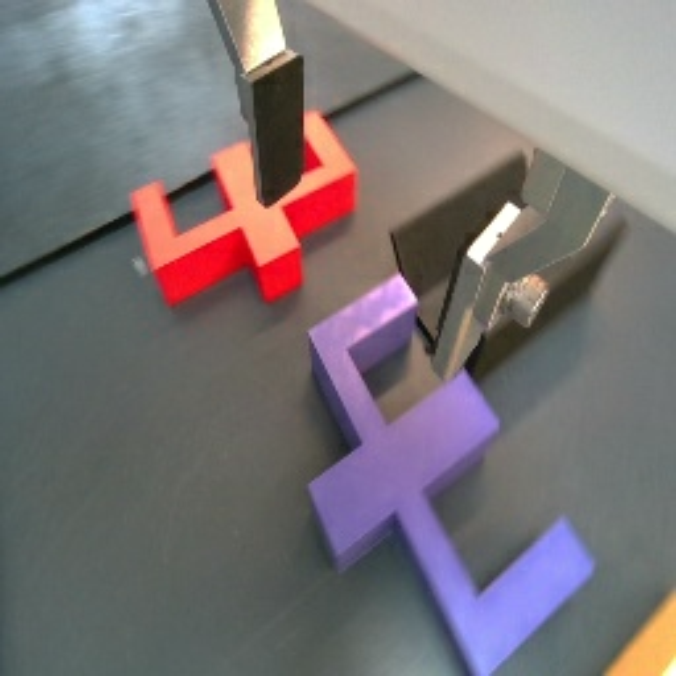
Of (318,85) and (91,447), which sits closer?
(91,447)

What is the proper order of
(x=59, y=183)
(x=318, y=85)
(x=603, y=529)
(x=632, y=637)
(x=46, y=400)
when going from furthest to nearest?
(x=318, y=85) → (x=59, y=183) → (x=46, y=400) → (x=603, y=529) → (x=632, y=637)

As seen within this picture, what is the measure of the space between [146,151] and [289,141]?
22.0cm

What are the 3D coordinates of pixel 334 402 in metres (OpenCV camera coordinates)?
(0.002, 0.028, 0.247)

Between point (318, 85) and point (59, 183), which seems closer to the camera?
point (59, 183)

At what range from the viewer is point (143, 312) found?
29.7cm

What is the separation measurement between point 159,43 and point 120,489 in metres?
0.259

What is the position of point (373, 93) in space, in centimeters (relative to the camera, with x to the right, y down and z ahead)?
(4.3, -18.2, 40.4)

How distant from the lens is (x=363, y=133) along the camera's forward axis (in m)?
0.379

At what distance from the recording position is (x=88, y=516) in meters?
0.235

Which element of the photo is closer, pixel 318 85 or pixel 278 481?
pixel 278 481

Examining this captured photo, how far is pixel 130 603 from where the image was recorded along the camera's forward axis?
0.215 m

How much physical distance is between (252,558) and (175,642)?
0.155ft

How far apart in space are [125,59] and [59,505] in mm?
251

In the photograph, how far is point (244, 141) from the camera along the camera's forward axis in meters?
0.360

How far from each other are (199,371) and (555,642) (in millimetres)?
232

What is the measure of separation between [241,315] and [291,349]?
4.3cm

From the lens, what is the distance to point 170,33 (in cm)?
32.9

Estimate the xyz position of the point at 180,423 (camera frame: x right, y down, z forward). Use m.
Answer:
(-0.094, 0.039, 0.259)

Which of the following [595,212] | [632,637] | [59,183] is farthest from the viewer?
[59,183]

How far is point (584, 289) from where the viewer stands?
280 mm

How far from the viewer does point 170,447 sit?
252mm

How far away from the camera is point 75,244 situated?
0.328 m
